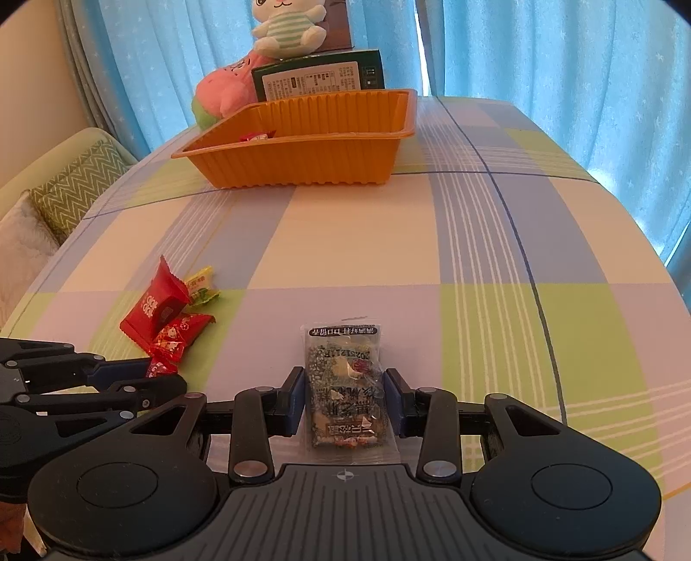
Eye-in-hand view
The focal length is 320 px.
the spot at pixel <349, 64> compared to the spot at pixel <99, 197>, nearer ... spot at pixel <349, 64>
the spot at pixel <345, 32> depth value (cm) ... 43.4
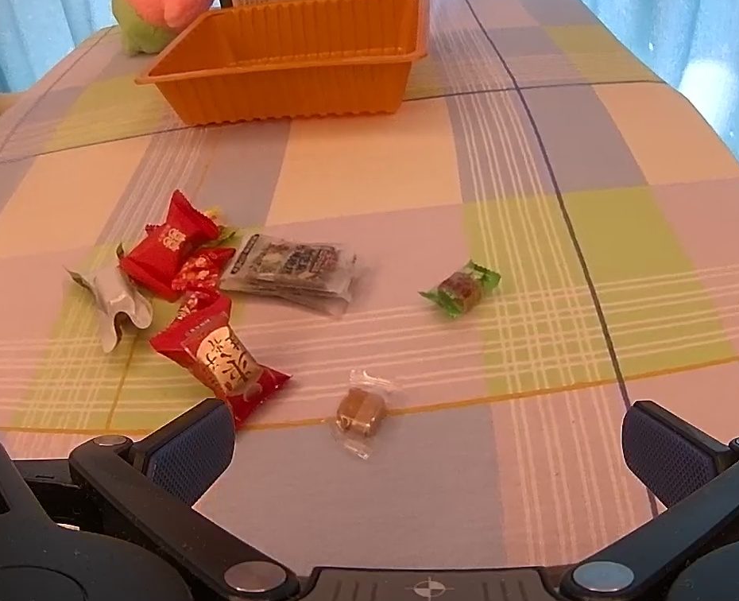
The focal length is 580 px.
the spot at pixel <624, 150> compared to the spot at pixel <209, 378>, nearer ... spot at pixel <209, 378>
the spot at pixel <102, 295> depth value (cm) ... 36.6
